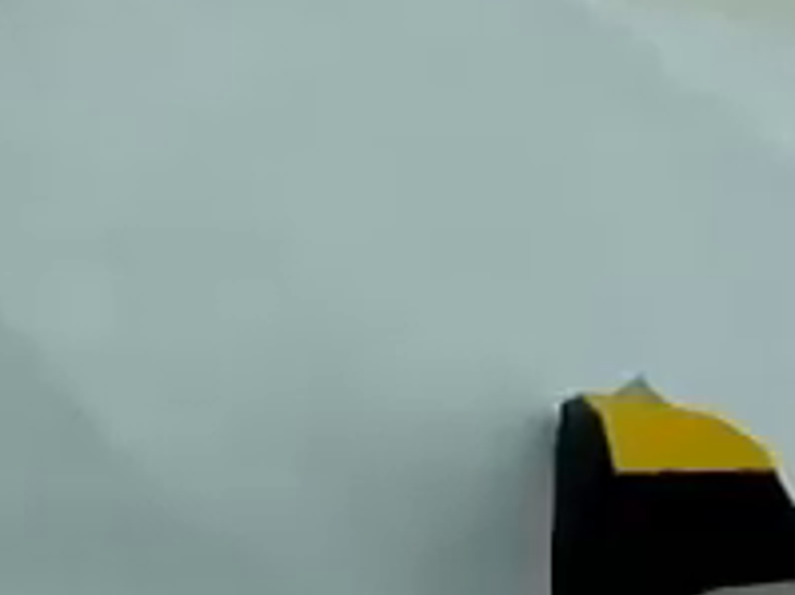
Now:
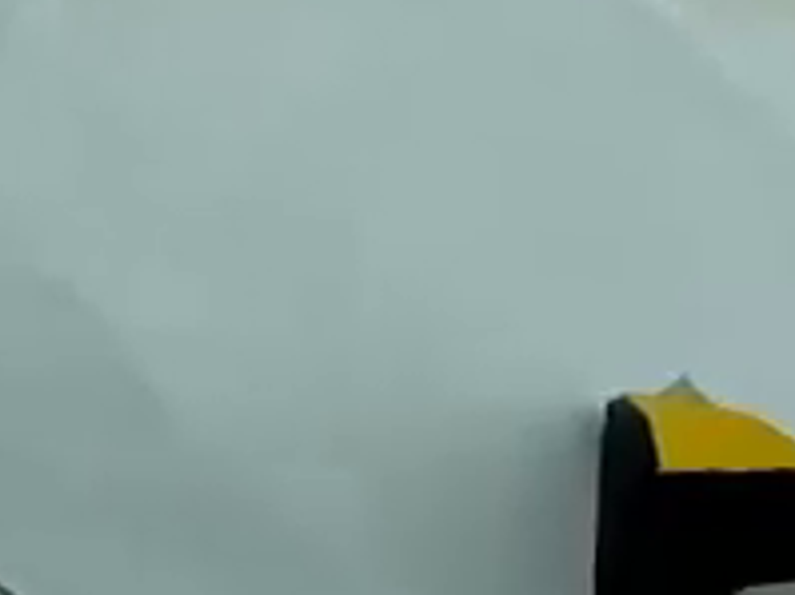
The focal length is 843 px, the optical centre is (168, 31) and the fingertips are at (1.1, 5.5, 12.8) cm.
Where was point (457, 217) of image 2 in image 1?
[390, 229]
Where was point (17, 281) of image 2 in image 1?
out of view
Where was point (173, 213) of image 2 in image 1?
[104, 242]
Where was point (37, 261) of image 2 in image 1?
out of view
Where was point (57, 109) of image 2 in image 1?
out of view
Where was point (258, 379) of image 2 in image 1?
[197, 405]
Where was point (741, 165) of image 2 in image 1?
[677, 156]
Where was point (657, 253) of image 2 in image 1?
[597, 250]
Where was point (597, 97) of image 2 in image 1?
[527, 99]
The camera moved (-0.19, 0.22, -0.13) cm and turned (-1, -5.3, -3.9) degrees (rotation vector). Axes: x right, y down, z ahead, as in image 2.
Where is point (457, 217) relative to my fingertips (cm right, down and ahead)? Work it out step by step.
Same point in image 1: (390, 229)
Lens distortion: too large to triangulate
Estimated depth ≈ 14.9 cm
Right of the camera ≈ 5.4 cm
Down from the camera ≈ 3.5 cm
Offset = (right, down, depth) − fingertips = (5.4, 3.5, 14.9) − (1.1, 5.5, 12.8) = (4.3, -2.0, 2.1) cm
If I closed now, would that point be between the fingertips? no
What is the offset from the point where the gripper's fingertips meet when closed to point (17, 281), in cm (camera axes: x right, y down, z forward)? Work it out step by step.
Same point in image 1: out of view, so can't triangulate
Estimated depth ≈ 13.9 cm
Right of the camera ≈ -2.6 cm
Down from the camera ≈ 4.3 cm
Offset = (right, down, depth) − fingertips = (-2.6, 4.3, 13.9) − (1.1, 5.5, 12.8) = (-3.7, -1.2, 1.1) cm
If I closed now, would that point be between the fingertips? maybe
